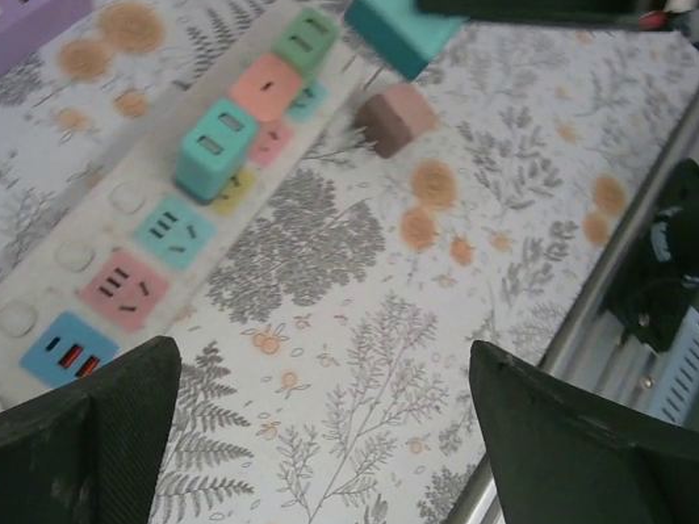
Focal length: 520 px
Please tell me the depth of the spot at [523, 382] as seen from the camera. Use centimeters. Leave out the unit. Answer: 11.1
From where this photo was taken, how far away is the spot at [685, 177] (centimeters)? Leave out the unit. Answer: 50.9
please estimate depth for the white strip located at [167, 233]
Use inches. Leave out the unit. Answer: 11.1
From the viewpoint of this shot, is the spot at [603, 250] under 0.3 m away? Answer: no
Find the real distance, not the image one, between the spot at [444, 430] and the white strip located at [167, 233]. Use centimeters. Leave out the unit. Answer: 22.1
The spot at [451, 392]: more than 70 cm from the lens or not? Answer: no
